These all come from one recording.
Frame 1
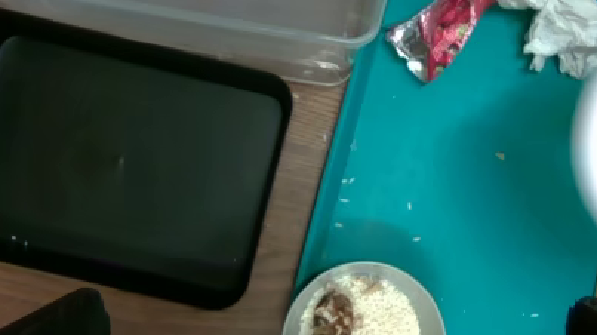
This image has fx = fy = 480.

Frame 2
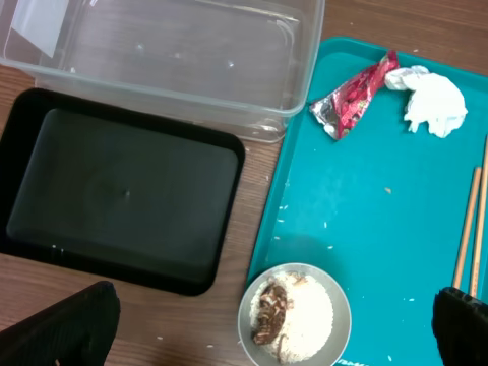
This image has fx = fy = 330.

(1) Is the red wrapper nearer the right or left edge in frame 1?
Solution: right
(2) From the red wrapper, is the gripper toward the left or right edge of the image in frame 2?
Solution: left
